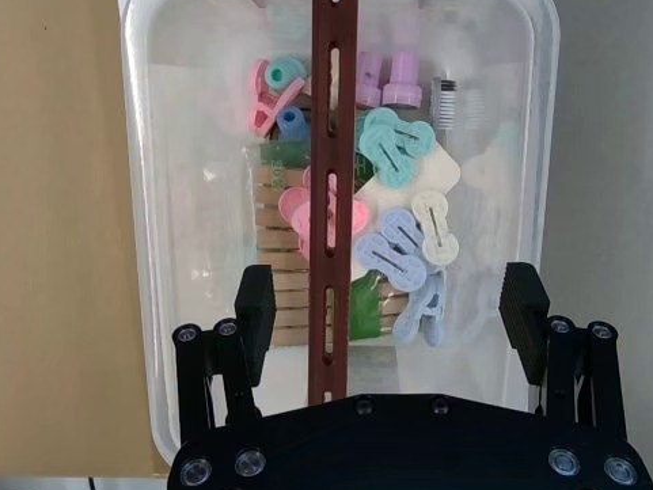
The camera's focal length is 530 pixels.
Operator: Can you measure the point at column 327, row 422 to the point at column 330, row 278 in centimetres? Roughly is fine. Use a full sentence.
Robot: The vector from the point at column 327, row 422 to the point at column 330, row 278 has a length of 12 centimeters.
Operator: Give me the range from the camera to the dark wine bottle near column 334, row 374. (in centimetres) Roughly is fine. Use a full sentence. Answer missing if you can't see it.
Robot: missing
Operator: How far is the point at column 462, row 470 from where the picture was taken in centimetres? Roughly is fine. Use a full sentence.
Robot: The distance from the camera to the point at column 462, row 470 is 11 centimeters.
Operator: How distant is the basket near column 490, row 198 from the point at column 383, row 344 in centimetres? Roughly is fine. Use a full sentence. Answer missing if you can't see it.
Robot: distance from the point at column 383, row 344 to the basket near column 490, row 198 is roughly 14 centimeters
